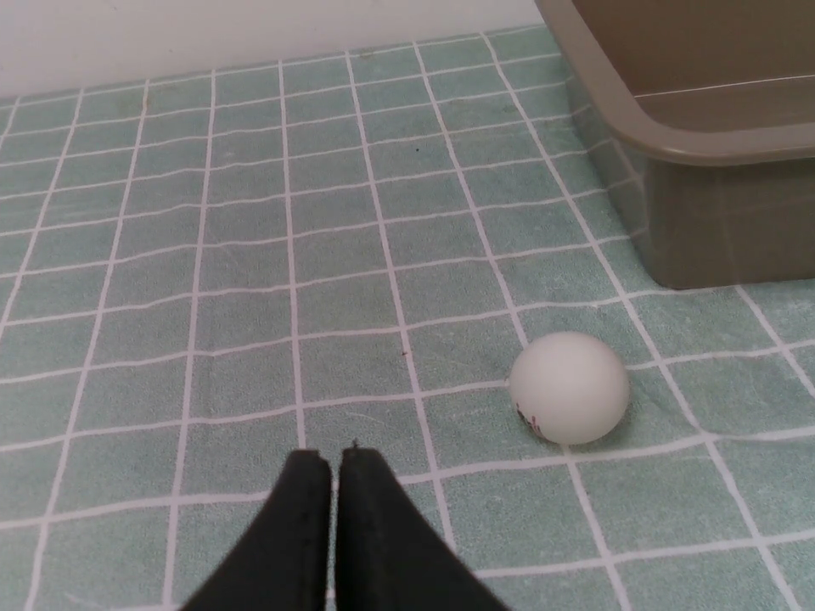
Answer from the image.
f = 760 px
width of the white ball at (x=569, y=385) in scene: 0.04 m
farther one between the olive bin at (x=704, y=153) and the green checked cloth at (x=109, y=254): the green checked cloth
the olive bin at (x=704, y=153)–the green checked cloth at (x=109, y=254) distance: 0.28 m
